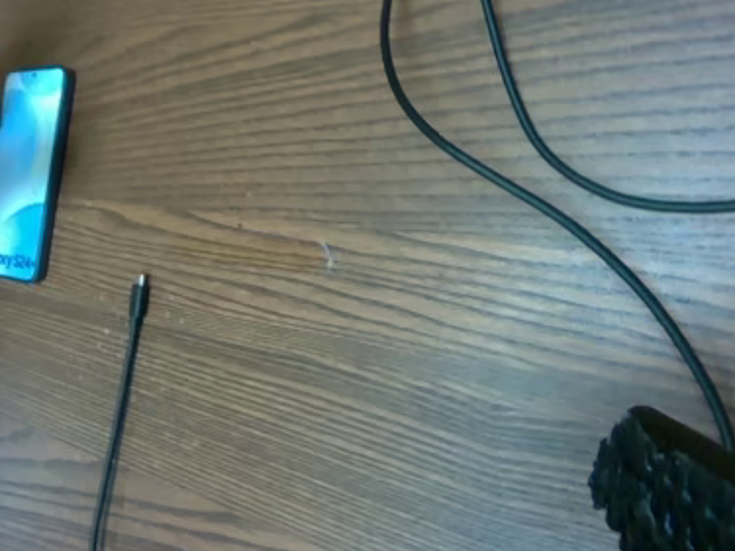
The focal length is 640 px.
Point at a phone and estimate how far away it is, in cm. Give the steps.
Position in the image: (20, 212)
Edges: (9, 277), (42, 68)
Size in the image = sqrt((42 - 9)^2 + (277 - 68)^2) = 212 px
Actual size ≈ 15.6 cm
Distance = focal length * actual size / size in the image = 640 * 15.6 / 212 = 47.1 cm
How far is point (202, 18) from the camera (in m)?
0.410
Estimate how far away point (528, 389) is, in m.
0.281
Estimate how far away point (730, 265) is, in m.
0.249
